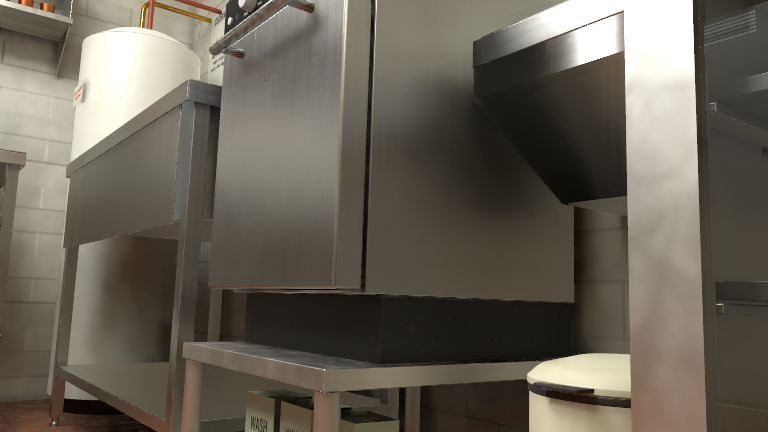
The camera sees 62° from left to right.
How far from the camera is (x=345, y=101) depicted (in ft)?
3.064

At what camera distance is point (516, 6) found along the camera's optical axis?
118.5 cm

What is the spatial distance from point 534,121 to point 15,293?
2.482 m

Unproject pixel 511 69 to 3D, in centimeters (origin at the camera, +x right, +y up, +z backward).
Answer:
(19.1, 22.0, -96.0)

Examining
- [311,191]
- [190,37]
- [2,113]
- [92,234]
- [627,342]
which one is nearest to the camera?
[311,191]

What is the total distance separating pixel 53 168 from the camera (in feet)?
9.152

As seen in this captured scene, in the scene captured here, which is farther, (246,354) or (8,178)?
(8,178)

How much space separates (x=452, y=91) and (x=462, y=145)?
91 millimetres

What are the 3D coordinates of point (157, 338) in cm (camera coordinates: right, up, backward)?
(-88.0, -47.6, -249.0)

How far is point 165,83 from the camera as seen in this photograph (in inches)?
101.69

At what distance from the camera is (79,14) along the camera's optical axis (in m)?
2.910

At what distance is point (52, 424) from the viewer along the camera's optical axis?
7.045ft

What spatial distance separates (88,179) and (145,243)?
52.3cm

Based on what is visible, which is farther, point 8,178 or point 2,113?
point 2,113

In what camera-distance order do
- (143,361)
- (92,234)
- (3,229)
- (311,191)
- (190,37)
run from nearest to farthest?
(311,191), (92,234), (3,229), (143,361), (190,37)

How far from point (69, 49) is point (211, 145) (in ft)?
6.220

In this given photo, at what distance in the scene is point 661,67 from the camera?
50.6cm

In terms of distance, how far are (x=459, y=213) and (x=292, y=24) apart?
42.5 cm

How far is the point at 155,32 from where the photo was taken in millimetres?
2637

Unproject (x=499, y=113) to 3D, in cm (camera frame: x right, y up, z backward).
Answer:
(18.1, 16.1, -100.5)

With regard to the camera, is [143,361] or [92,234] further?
[143,361]

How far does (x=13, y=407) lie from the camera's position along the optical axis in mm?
2479

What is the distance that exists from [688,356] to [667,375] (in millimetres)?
22
